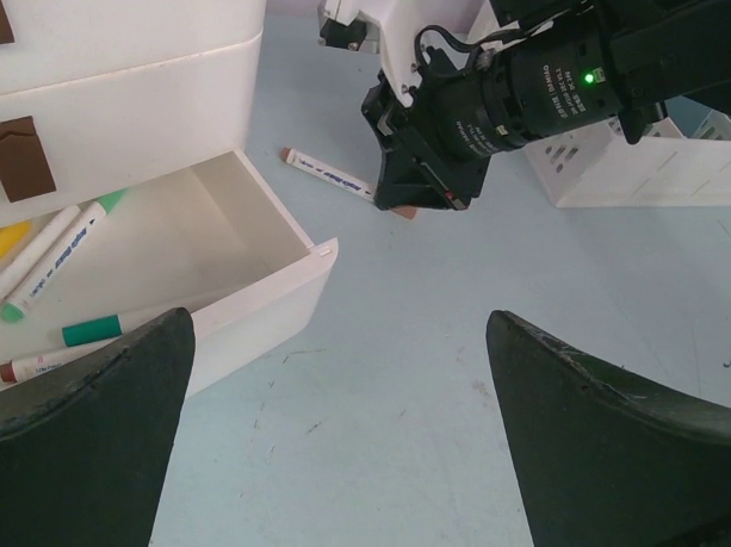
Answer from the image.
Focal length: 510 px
Suppose someone pokes the bottom drawer seen at (200, 243) so it slides left in the picture; does it go toward the centre or away from the centre of the frame?
Away from the centre.
Would the bottom drawer seen at (200, 243) have to move rightward in the picture to reach its centre?
Yes.
